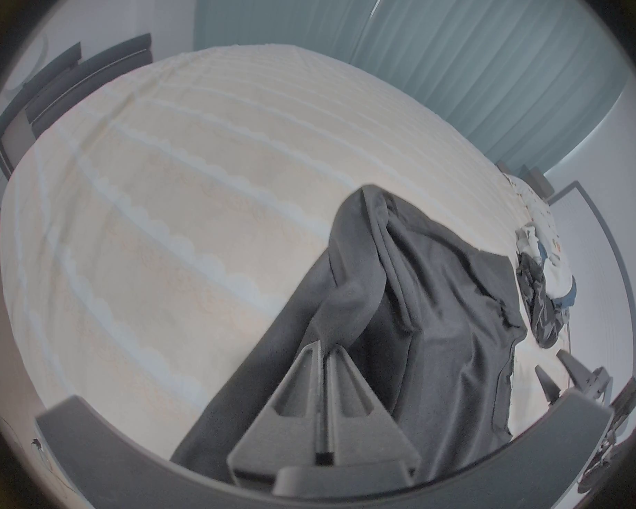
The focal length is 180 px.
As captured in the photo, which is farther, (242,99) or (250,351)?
(242,99)

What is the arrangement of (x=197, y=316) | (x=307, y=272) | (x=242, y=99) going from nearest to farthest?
(x=197, y=316) < (x=307, y=272) < (x=242, y=99)

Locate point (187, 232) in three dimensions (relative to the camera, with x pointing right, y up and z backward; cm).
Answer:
(-9.8, 1.7, -11.7)

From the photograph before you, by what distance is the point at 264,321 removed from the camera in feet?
0.361

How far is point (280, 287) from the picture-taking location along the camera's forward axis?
4.81 inches

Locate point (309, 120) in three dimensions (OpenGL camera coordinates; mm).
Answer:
(-14, 197, -227)

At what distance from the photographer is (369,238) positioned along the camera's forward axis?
0.141 meters

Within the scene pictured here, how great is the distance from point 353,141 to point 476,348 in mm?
306

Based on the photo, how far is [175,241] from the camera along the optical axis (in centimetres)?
11.1

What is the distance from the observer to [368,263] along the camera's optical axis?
5.09 inches

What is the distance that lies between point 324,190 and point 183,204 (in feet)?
0.422

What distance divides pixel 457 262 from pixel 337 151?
203 mm

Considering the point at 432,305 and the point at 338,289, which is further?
the point at 432,305

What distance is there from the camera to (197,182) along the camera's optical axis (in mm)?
135

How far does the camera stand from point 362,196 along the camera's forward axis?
16.2cm

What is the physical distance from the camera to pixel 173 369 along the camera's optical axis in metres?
0.080

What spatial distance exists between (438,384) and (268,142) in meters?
0.295

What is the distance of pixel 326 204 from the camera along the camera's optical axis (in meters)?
0.166

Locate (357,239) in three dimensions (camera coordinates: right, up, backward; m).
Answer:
(0.031, 0.011, -0.139)

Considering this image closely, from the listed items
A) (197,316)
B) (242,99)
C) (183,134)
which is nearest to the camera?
(197,316)

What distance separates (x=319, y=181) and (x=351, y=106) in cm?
27.7

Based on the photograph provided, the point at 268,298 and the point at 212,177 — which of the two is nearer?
the point at 268,298

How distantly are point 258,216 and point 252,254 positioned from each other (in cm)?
3.4
